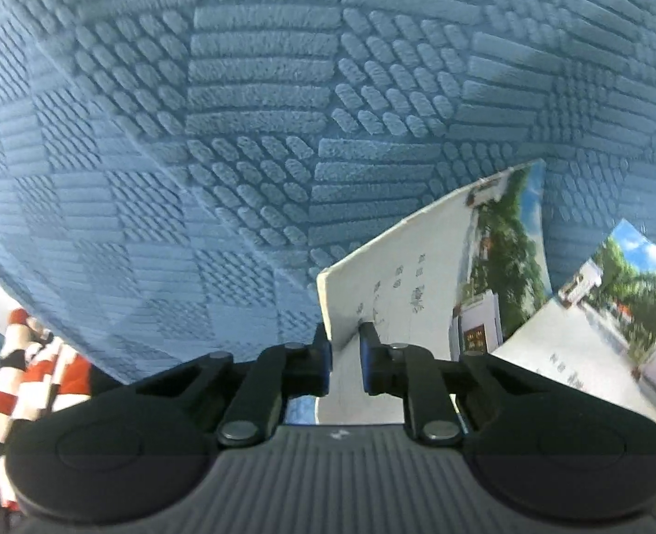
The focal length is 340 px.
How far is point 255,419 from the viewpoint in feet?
0.206

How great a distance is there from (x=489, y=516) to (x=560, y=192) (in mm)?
239

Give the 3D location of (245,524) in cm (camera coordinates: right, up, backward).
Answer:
(-1.2, -3.7, -3.9)

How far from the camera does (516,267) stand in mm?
220

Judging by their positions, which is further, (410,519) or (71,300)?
(71,300)

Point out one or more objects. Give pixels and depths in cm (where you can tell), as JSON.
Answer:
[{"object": "white paper card", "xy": [410, 296]}, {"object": "teal quilted fabric cover", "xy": [262, 101], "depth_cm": 15.7}]

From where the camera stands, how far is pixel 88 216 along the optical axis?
0.800 ft

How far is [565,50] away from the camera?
0.420ft

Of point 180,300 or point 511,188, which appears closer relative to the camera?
point 511,188

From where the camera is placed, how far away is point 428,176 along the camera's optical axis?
0.188 m

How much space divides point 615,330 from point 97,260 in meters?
0.423

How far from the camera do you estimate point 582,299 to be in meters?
0.188

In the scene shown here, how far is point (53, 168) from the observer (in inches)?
8.30

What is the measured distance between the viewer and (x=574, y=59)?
13.0 centimetres

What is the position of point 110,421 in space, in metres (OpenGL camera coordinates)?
(-0.045, -0.031, -0.055)

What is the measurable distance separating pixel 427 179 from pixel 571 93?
0.109 meters

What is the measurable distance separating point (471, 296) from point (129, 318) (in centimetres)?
33.6

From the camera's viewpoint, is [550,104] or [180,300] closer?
[550,104]
